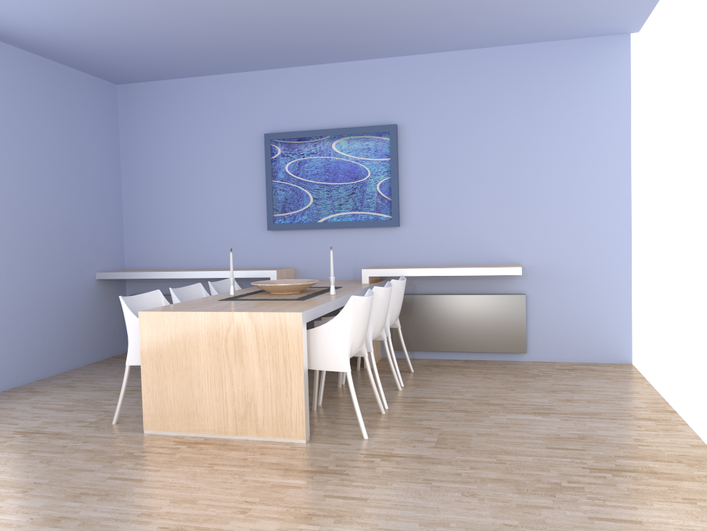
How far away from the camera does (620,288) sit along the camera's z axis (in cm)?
508

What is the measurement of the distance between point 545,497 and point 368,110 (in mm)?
3843

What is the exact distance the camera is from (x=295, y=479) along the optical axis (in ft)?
9.34

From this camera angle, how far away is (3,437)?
359cm

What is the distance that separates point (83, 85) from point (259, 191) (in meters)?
1.88

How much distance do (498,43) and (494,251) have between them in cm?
175

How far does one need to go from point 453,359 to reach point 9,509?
3.69 meters

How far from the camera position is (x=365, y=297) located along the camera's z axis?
3.50m

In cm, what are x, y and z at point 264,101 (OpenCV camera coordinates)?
(-84, -154, 577)

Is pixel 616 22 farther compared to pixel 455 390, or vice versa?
pixel 616 22

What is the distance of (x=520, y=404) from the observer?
3.97 metres

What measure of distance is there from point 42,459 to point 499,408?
2.65 metres

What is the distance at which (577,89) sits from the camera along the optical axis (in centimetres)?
508

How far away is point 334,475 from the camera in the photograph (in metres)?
2.88

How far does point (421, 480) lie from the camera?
2.79 m

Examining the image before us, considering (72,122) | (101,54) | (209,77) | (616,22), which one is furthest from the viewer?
(209,77)

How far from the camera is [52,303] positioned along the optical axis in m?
5.24

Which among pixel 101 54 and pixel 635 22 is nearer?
pixel 635 22

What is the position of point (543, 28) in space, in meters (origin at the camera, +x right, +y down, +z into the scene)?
(1.48, -1.85, 4.79)

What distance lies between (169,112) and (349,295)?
3017 mm

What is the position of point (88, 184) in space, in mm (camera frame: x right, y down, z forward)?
(-2471, -751, 5714)

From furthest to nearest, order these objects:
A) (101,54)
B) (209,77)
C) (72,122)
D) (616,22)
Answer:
(209,77), (72,122), (101,54), (616,22)

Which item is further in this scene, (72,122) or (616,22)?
(72,122)
